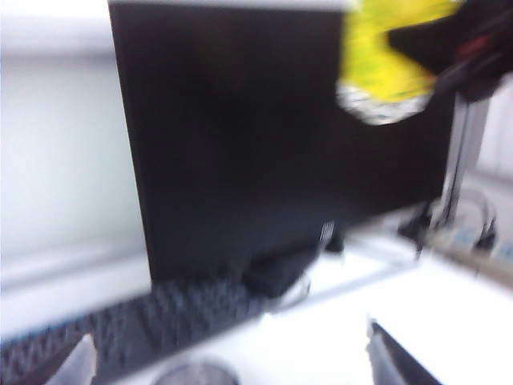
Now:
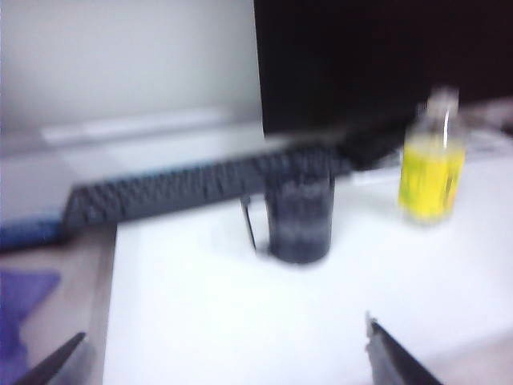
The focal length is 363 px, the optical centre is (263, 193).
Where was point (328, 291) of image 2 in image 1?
out of view
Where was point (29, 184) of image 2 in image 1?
out of view
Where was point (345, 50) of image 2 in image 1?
[242, 182]
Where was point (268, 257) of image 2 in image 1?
out of view
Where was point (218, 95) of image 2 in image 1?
[91, 227]
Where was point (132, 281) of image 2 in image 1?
out of view
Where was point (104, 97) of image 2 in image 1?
out of view
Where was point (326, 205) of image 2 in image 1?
out of view
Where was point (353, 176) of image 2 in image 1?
[263, 314]
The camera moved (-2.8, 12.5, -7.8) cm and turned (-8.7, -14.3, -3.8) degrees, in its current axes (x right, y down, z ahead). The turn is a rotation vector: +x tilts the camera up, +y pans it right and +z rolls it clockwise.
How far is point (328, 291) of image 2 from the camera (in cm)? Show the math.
In image 1: out of view, so can't triangulate
Depth ≈ 37.9 cm
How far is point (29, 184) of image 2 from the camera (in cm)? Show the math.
In image 1: out of view, so can't triangulate
Depth ≈ 59.0 cm
